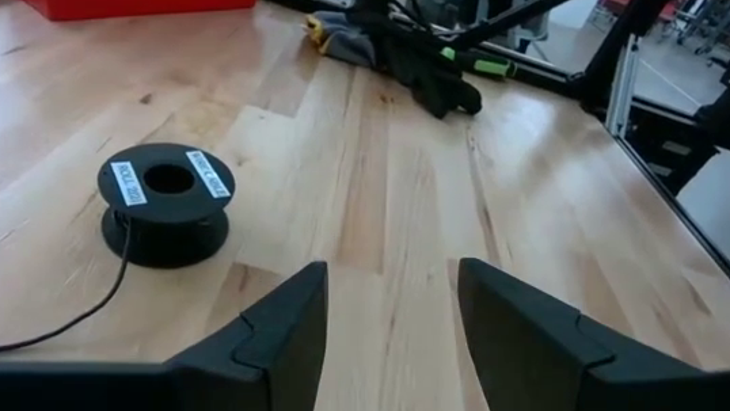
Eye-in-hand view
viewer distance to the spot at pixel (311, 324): 84 millimetres
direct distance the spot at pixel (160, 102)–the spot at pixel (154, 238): 170 millimetres
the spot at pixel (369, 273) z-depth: 270 millimetres
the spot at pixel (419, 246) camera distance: 303 millimetres
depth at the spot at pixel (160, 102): 350 millimetres
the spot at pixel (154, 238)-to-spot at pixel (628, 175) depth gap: 284 millimetres
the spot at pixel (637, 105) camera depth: 711 millimetres
